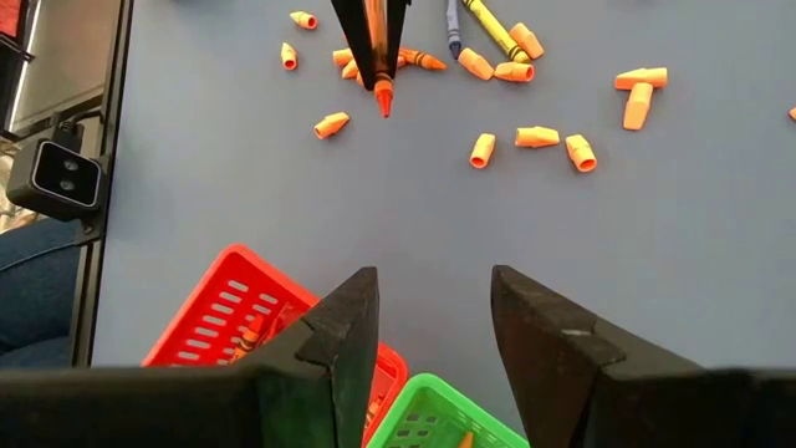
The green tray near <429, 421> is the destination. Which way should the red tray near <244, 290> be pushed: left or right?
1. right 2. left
1
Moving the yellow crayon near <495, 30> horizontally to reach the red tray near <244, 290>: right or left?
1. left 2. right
1
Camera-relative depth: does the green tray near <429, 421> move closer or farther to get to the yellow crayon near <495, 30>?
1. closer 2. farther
2
